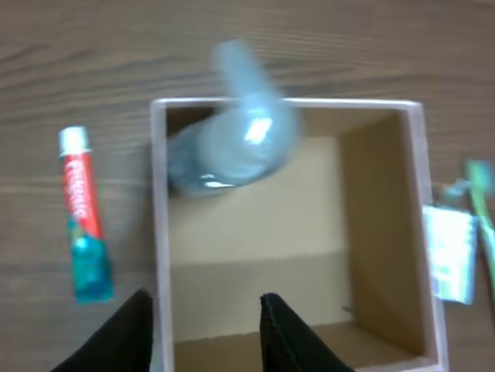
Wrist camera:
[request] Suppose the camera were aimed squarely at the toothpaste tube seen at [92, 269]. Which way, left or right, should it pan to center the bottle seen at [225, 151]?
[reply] right
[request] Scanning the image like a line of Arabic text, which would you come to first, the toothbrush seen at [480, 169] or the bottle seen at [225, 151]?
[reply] the toothbrush
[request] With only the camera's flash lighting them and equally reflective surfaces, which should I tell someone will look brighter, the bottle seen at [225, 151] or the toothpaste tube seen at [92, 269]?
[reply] the bottle
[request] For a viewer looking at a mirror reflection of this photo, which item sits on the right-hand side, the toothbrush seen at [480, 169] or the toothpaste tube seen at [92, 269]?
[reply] the toothpaste tube
